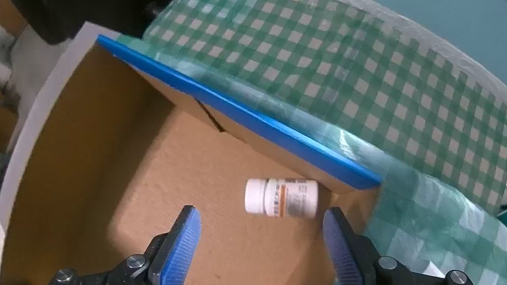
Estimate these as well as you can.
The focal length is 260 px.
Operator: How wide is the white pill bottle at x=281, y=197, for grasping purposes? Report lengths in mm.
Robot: Probably around 31 millimeters.
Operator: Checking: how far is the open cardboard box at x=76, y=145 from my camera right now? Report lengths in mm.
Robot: I'd say 190 millimeters.
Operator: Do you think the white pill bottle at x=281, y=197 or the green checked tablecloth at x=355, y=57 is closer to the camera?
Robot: That's the white pill bottle.
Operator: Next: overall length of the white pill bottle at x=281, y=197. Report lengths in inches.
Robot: Approximately 2.3 inches.
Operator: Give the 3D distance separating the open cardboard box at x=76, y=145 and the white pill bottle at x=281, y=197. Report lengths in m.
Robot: The distance is about 0.188 meters.
